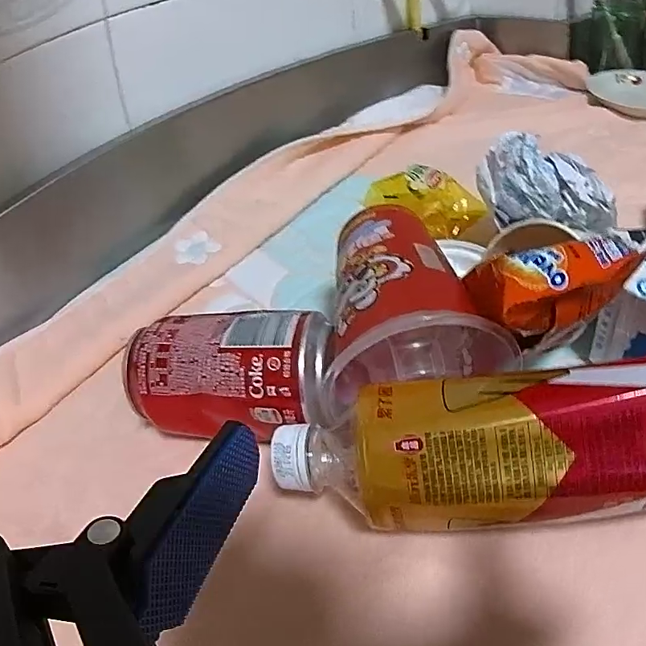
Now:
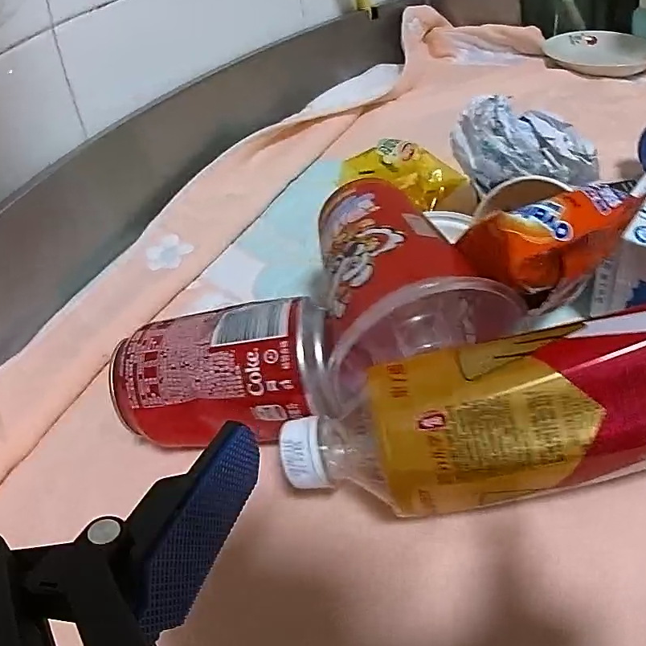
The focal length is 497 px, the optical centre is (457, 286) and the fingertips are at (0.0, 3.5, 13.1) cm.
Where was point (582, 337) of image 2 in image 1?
[564, 383]
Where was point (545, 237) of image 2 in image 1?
[541, 284]
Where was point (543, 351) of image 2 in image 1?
[525, 393]
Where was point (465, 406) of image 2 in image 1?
[442, 435]
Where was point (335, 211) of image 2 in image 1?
[353, 233]
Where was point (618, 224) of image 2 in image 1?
[619, 276]
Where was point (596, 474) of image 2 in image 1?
[563, 514]
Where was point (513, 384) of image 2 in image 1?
[490, 420]
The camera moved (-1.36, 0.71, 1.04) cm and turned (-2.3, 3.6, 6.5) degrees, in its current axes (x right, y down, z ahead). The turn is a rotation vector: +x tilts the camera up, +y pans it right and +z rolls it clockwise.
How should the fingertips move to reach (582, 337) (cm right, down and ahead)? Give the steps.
In image 1: (564, 383)
Lens distortion: small
With the camera's turn undone = (564, 383) rotated by (2.3, -3.6, -6.5) degrees = (540, 351)
Disparity in x = 540 − 582 = -42 px
Pixels from centre = 540 − 457 = 83 px
Depth = (focal length × move right − pixels from centre × move ahead) / disparity = (497 × (-1.36) − 83 × 1.04) / (-42) = (-675.92 − 86.32) / (-42) = -762.24 / (-42) = 18.1 cm
Right of the camera ≈ 4.7 cm
Down from the camera ≈ 1.9 cm
From the fingertips = (right, down, depth) − fingertips = (4.7, 1.9, 18.1) − (0.0, 3.5, 13.1) = (4.7, -1.6, 5.0) cm
If I closed now, would that point be between the fingertips? no
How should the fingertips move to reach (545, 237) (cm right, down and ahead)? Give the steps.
In image 1: (541, 284)
Lens distortion: small
With the camera's turn undone = (541, 284) rotated by (2.3, -3.6, -6.5) degrees = (507, 257)
Disparity in x = 507 − 545 = -38 px
Pixels from centre = 507 − 457 = 50 px
Depth = (focal length × move right − pixels from centre × move ahead) / disparity = (497 × (-1.36) − 50 × 1.04) / (-38) = (-675.92 − 52) / (-38) = -727.92 / (-38) = 19.2 cm
Right of the camera = (x − centre x) × depth / focal length = (545 − 457) × 19.2 / 497 = 3.4 cm
Down from the camera = (y − centre y) × depth / focal length = (237 − 286) × 19.2 / 497 = -1.9 cm
From the fingertips = (right, down, depth) − fingertips = (3.4, -1.9, 19.2) − (0.0, 3.5, 13.1) = (3.4, -5.4, 6.1) cm
If I closed now, would that point be between the fingertips? no
